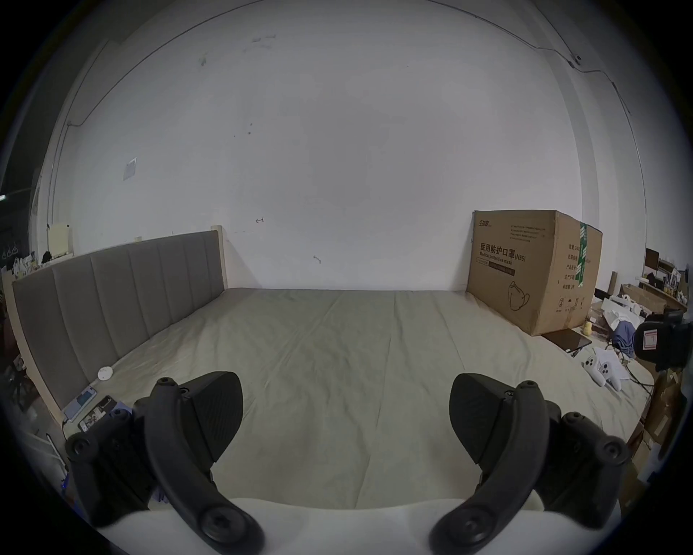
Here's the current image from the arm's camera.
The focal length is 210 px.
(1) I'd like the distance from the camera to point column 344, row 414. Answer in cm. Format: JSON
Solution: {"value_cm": 34.7}
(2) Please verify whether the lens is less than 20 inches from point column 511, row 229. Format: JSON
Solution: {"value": false}
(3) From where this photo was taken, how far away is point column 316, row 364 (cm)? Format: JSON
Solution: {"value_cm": 50.6}
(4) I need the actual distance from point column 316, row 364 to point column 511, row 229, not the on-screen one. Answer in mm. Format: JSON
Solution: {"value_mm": 976}
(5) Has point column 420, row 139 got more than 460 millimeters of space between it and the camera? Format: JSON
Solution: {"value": true}
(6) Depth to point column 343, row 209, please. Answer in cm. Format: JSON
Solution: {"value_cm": 104.9}
